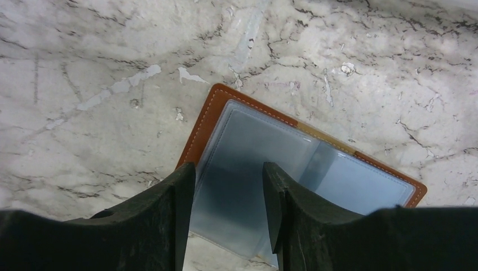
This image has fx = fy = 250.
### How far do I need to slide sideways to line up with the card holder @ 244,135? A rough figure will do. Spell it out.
right one centimetre

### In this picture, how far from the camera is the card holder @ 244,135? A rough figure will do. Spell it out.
sixteen centimetres

